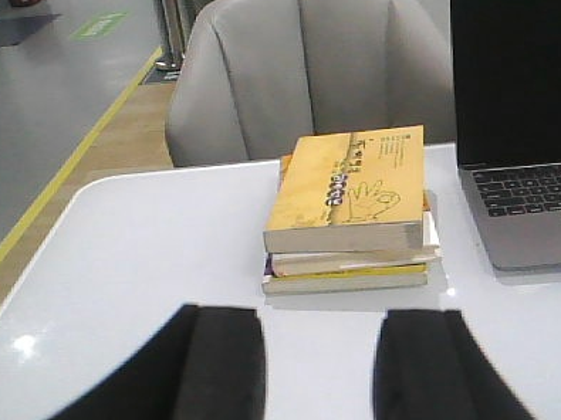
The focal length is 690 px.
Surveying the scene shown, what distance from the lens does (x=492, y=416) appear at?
0.278 feet

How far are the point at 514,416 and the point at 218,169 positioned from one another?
0.837 m

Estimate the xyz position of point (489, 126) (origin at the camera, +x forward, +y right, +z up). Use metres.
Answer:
(0.788, 0.240, 0.095)

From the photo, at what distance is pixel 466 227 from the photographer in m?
0.711

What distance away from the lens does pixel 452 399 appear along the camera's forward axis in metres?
0.087

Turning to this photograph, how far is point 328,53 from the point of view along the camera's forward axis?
1.141 m

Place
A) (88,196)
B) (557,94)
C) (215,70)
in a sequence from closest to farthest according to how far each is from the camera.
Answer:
(557,94)
(88,196)
(215,70)

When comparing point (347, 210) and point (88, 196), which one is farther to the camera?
point (88, 196)

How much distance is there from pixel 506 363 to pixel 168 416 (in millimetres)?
495

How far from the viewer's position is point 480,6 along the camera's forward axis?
0.743 meters

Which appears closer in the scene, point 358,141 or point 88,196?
point 358,141

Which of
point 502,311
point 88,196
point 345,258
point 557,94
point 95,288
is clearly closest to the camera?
point 502,311

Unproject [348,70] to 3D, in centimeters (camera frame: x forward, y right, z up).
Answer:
(114.2, 11.3, 23.1)

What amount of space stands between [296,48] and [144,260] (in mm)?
542

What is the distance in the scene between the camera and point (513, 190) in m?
0.743

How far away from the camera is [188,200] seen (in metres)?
0.844

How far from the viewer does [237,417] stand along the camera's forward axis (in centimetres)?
8.7

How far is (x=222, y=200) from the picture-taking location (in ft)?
2.731

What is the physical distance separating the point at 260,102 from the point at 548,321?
685mm

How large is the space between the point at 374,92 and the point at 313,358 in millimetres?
666

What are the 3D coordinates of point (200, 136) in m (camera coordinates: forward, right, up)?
(1.080, -0.122, 0.113)

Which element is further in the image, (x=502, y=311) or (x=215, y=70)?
(x=215, y=70)
